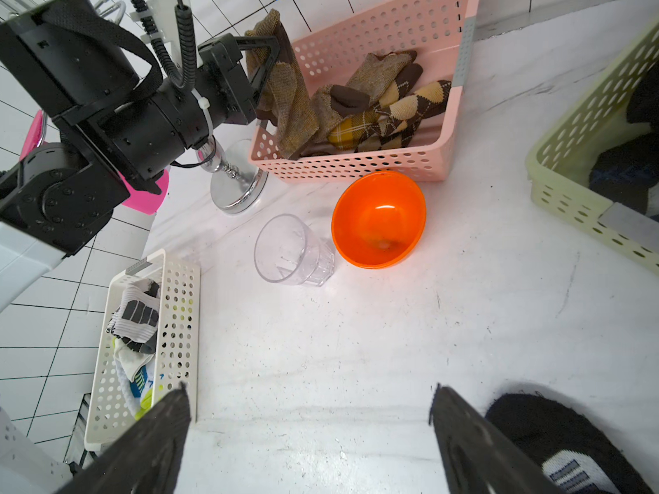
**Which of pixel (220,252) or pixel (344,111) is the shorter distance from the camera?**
pixel (344,111)

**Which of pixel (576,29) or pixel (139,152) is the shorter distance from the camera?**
pixel (139,152)

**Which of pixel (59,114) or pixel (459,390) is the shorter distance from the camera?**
pixel (59,114)

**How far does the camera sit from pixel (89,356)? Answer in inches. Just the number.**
25.8

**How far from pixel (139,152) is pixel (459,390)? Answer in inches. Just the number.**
14.6

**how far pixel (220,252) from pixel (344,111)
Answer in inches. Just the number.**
13.4

